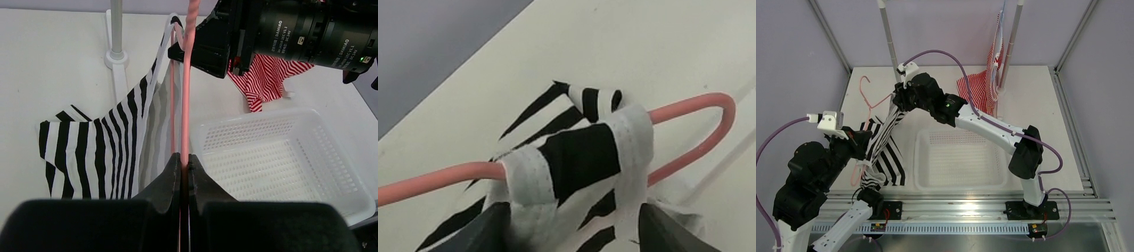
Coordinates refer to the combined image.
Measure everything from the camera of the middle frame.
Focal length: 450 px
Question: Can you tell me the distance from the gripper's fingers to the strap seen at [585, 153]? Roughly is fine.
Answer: Distance from the claw tips to the strap seen at [585, 153] is estimated at 28 millimeters.

